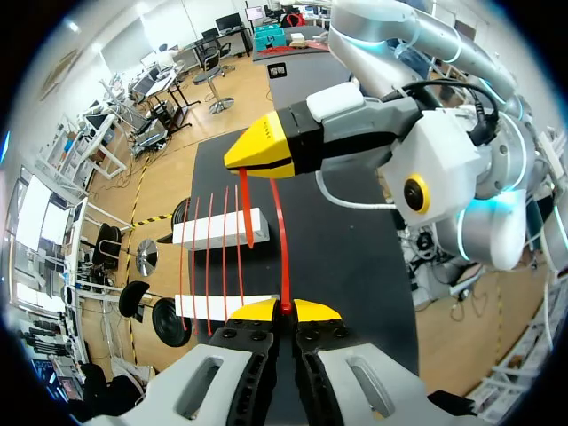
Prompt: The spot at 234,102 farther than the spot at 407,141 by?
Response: 201.1 centimetres.

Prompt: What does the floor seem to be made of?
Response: The floor looks like wood or a wood-effect covering.

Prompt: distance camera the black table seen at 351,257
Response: 51.8 centimetres.

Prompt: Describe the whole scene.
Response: A robot's gripper with yellow fingertips holds a red, cable-like strip above a dark tabletop, and a second robot arm with a yellow-tipped gripper reaches in from the right. Several thin red strands lie across two white blocks on the table. Behind is a bright lab-like room with chairs, desks, monitors and other equipment.

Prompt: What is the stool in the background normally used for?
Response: Sitting on.

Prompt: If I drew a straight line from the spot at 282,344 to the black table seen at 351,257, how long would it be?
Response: 32.2 centimetres.

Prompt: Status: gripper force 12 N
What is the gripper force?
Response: The gripper force is 12 N.

